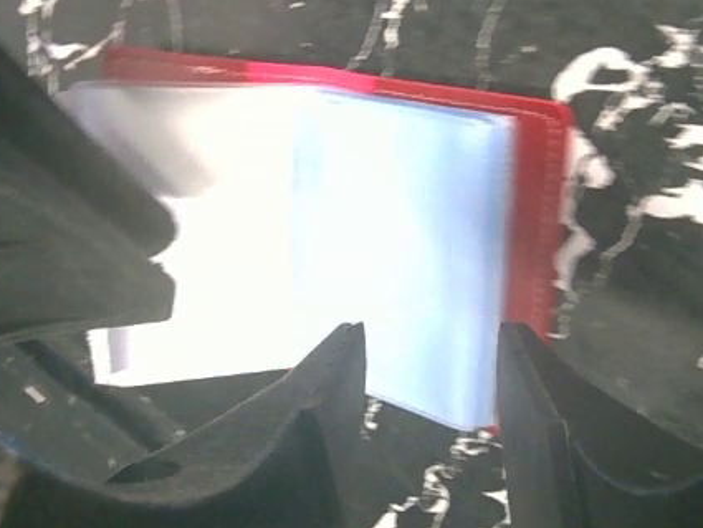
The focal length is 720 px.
more remote of the surface at <242, 355> and the surface at <473, 216>: The surface at <242, 355>
the surface at <242, 355> → the surface at <700, 270> length: 14.3 centimeters
distance the surface at <480, 80> to the surface at <199, 224>: 9.3 centimeters
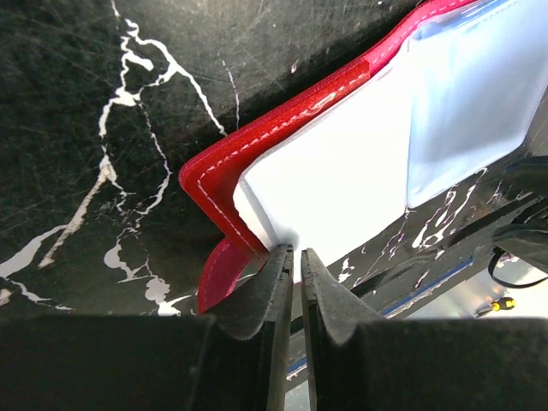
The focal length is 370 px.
more remote of the surface at <86, 26> and the surface at <535, 199>: The surface at <535, 199>
the surface at <329, 151> → the surface at <218, 143> length: 3.7 centimeters
distance the surface at <86, 26> to the surface at <243, 124>: 4.2 centimeters
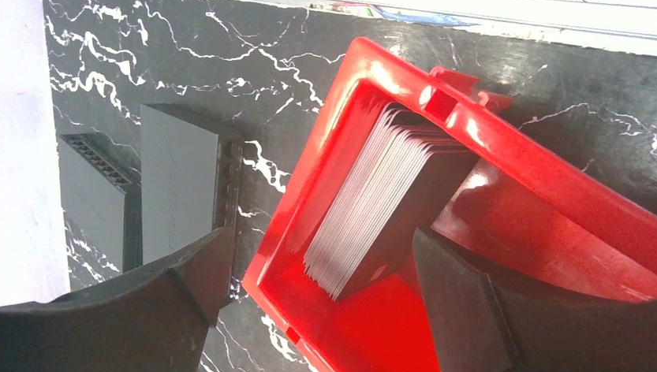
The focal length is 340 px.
more remote of the surface at <1, 189> and the surface at <425, 245>: The surface at <1, 189>
the surface at <646, 85> → the surface at <1, 189> length: 63.7 centimeters
distance the surface at <229, 28> to the surface at <575, 16>: 20.3 centimeters
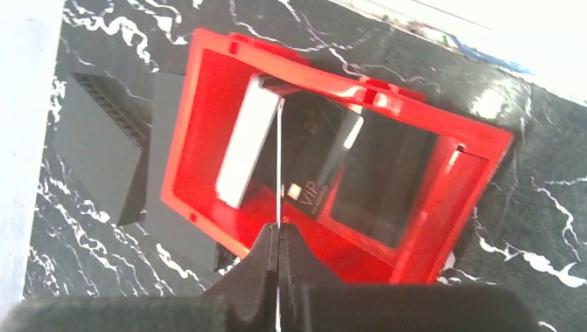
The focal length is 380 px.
more remote of the surface at <282, 237> and the surface at <196, 282>: The surface at <196, 282>
the surface at <282, 237> → the surface at <554, 176> length: 16.5 centimeters
distance the surface at <74, 121> to the surface at <140, 38>: 12.7 centimeters
